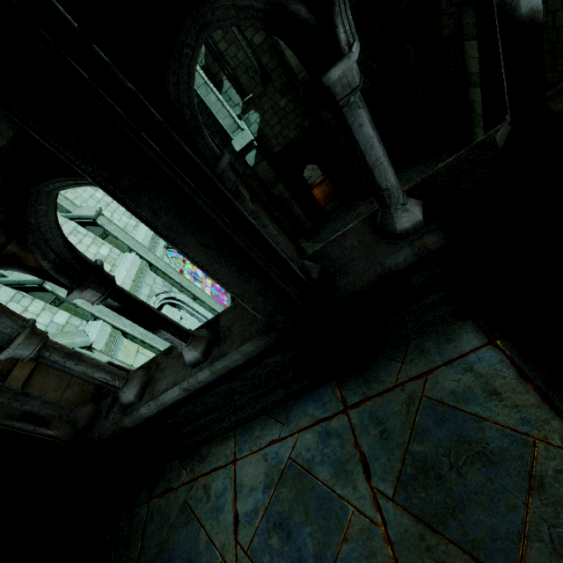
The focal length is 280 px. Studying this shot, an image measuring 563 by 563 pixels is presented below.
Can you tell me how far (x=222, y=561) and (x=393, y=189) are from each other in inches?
135

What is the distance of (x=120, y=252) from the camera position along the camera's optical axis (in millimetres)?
10086

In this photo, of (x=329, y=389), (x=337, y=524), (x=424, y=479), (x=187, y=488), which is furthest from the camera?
(x=187, y=488)

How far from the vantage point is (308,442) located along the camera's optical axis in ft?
8.74

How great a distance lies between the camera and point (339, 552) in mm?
2039

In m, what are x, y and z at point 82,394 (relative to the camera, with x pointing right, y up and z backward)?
(-2.47, -1.40, -3.49)

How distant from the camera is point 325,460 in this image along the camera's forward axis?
247cm

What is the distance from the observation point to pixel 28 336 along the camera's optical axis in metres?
2.42

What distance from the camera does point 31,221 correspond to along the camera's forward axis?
176 centimetres

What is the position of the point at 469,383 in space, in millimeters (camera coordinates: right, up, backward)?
(1458, -789, -2186)

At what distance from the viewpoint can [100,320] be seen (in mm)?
7645

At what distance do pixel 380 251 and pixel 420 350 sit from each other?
1.04 meters

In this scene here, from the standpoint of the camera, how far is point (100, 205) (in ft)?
35.4

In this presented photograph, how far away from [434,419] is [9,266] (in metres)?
3.22

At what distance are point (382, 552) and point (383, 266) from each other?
6.45ft

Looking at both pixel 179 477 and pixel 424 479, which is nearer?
pixel 424 479

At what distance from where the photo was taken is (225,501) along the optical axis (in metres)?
2.80

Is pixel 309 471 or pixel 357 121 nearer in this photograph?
pixel 357 121

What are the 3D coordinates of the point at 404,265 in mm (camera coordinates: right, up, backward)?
(926, 123, -2125)

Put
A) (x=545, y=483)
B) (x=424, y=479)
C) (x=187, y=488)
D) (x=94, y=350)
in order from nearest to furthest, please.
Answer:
(x=545, y=483) → (x=424, y=479) → (x=187, y=488) → (x=94, y=350)

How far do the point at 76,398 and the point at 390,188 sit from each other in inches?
162

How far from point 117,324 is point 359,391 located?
7.38 m
